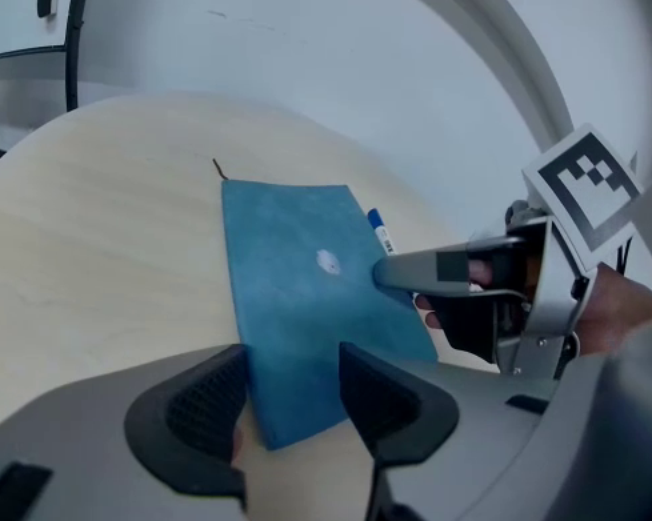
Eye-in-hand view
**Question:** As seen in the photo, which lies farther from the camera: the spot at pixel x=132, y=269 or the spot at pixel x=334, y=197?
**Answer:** the spot at pixel x=334, y=197

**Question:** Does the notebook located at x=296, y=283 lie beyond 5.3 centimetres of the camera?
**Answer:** yes

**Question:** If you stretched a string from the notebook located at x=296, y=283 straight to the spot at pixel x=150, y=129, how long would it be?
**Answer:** 31.4 centimetres

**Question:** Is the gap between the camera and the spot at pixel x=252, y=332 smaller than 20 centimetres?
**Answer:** yes

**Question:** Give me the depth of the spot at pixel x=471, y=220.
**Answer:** 110.8 centimetres

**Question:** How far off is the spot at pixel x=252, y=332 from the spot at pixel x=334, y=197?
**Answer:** 14.0 centimetres

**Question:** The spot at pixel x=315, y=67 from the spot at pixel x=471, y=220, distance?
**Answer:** 115.9 centimetres

